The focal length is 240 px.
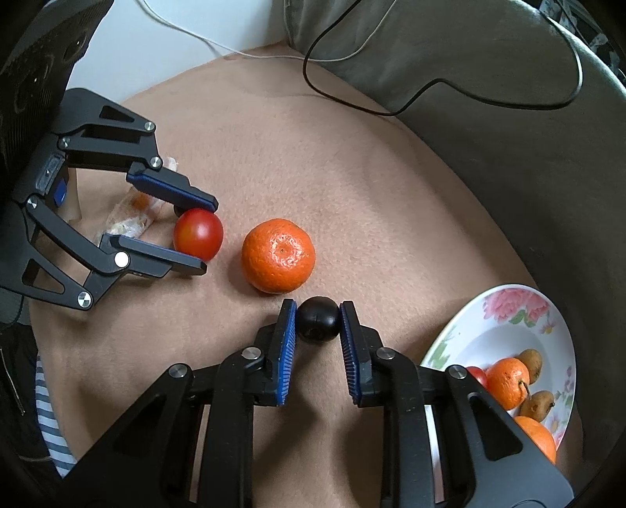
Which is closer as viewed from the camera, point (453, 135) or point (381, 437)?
point (381, 437)

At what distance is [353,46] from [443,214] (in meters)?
0.234

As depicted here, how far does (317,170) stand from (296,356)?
0.134m

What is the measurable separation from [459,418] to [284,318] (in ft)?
0.261

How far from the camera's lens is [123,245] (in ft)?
0.289

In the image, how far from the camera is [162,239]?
0.147 metres

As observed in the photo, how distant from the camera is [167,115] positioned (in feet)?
0.690

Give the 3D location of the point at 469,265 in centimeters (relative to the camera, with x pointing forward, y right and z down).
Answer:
(15.6, 11.8, 1.4)

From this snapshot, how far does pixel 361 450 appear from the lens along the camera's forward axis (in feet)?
0.323

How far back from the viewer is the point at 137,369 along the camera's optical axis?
10.5 cm

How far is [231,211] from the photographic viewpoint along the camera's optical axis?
161 mm

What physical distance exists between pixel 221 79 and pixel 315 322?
32.2 centimetres

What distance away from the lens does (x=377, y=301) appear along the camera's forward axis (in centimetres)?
14.1

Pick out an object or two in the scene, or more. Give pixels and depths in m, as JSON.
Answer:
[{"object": "dark fruit", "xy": [317, 319], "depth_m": 0.111}, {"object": "mandarin", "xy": [278, 256], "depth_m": 0.118}, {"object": "plate", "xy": [505, 309], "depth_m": 0.117}]

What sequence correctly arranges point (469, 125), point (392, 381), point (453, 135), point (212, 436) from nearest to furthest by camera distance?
point (212, 436) → point (392, 381) → point (469, 125) → point (453, 135)

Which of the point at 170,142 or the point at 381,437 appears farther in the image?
the point at 170,142

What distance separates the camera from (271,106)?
0.722 ft

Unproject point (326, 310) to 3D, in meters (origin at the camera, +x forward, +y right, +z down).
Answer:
(0.113, 0.006, 0.031)
